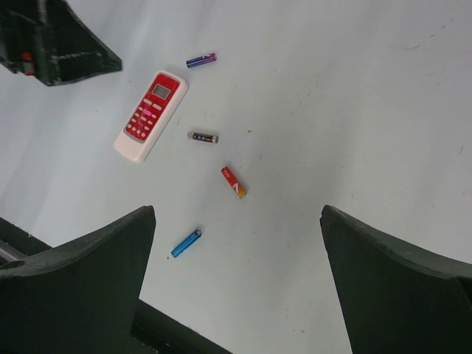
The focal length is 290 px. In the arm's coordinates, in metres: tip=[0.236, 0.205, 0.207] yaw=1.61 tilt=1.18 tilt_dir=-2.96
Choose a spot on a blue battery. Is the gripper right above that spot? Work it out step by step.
Blue battery: pixel (187, 243)
Where the gripper would land: (292, 236)
Error right in the picture ≈ -0.126 m
Error up in the picture ≈ -0.005 m
Picture right, in the arm's axes = (cos(yaw), sin(yaw)) = (cos(1.61), sin(1.61)) = (-0.039, 0.999)
Picture up, in the arm's axes = (-sin(yaw), cos(yaw)) = (-0.999, -0.039)
Move = error right × picture right + error up × picture up = -0.126 × (-0.039, 0.999) + (-0.005) × (-0.999, -0.039) = (0.010, -0.126) m
New position = tip + move = (0.236, 0.205) + (0.010, -0.126) = (0.246, 0.079) m
Distance to move = √(0.010² + (-0.126)²) = 0.126 m
Lined up (within 0.02 m)? 0.126 ≥ 0.02, so no
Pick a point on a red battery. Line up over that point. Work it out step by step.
Red battery: pixel (238, 188)
Where the gripper would land: (292, 236)
Error right in the picture ≈ -0.060 m
Error up in the picture ≈ 0.057 m
Picture right, in the arm's axes = (cos(yaw), sin(yaw)) = (cos(1.61), sin(1.61)) = (-0.039, 0.999)
Picture up, in the arm's axes = (-sin(yaw), cos(yaw)) = (-0.999, -0.039)
Move = error right × picture right + error up × picture up = -0.060 × (-0.039, 0.999) + 0.057 × (-0.999, -0.039) = (-0.055, -0.062) m
New position = tip + move = (0.236, 0.205) + (-0.055, -0.062) = (0.181, 0.143) m
Distance to move = √((-0.055)² + (-0.062)²) = 0.083 m
Lined up before moving (within 0.02 m)? 0.083 ≥ 0.02, so no
